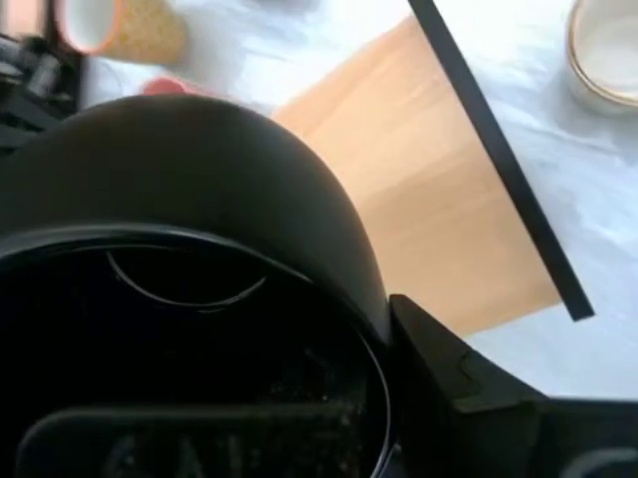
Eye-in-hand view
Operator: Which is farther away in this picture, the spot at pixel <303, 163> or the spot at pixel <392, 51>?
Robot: The spot at pixel <392, 51>
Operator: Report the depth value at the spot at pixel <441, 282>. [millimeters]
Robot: 271 mm
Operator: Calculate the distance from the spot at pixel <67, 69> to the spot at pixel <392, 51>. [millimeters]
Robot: 486 mm
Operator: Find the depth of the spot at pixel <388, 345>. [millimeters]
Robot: 78 mm
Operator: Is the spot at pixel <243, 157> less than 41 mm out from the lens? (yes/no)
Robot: No
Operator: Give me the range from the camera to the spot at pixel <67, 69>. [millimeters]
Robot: 559 mm
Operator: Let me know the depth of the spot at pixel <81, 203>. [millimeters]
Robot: 69 mm
